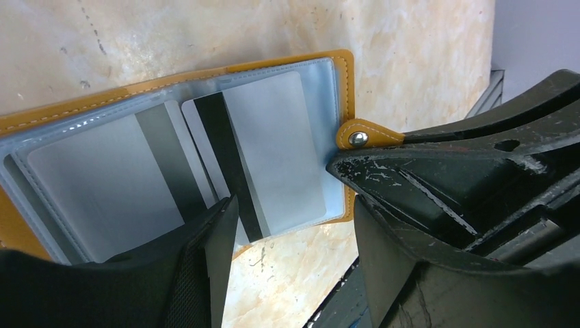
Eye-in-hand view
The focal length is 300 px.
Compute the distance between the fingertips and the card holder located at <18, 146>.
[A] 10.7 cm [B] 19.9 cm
[A] 10.7 cm
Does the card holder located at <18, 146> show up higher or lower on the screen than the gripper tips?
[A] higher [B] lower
[A] higher
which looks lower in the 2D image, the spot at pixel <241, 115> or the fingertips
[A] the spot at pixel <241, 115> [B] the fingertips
[B] the fingertips
